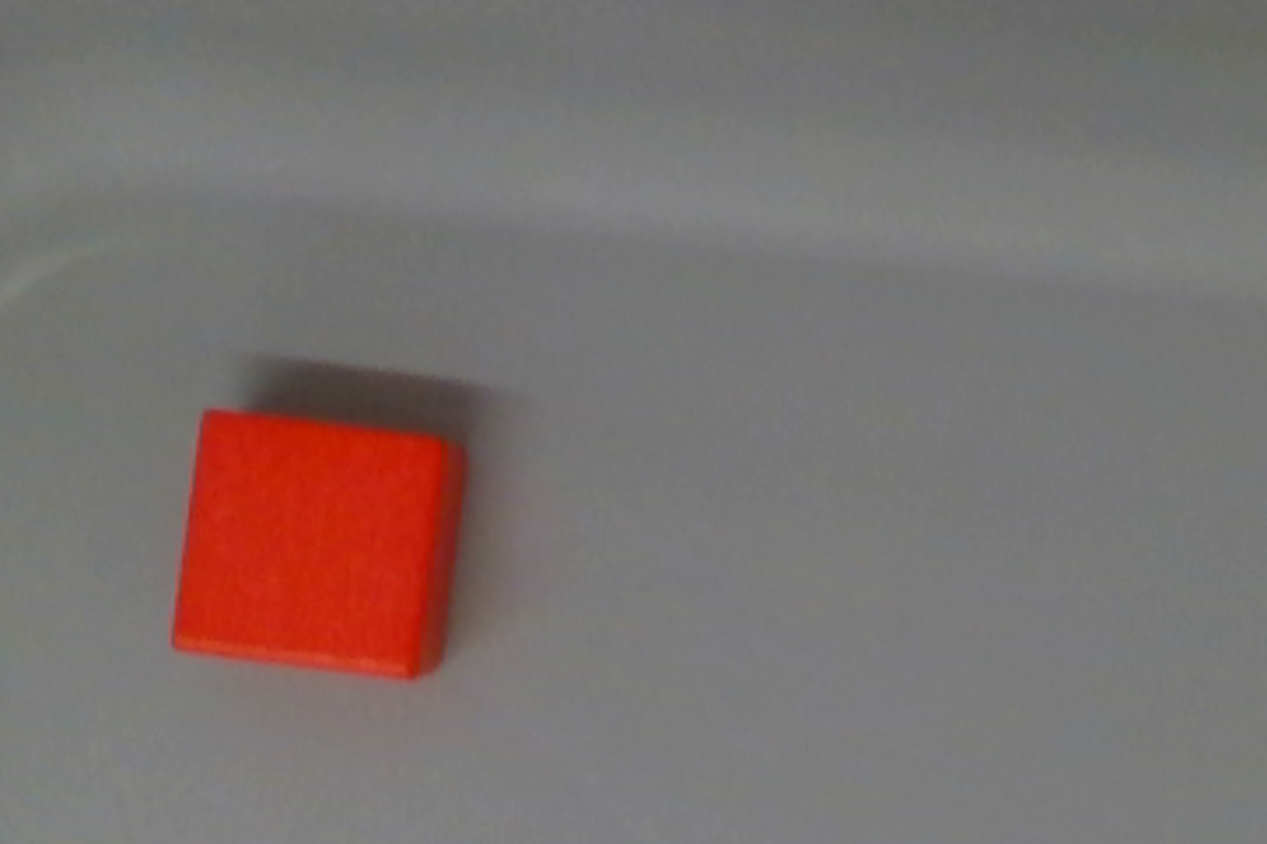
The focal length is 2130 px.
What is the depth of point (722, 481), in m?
0.405
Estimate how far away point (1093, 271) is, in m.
0.403
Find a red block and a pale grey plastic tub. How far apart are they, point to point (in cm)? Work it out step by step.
Red block: pixel (316, 544), depth: about 38.4 cm
Pale grey plastic tub: pixel (1156, 64), depth: about 36.0 cm
Difference in the image plane: about 16.8 cm
Depth difference = 38.4 - 36.0 = 2.4 cm
Distance = sqrt(difference in the image plane^2 + depth difference^2) = sqrt(16.8^2 + 2.4^2) = 17.0 cm
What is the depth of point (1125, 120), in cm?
38.7
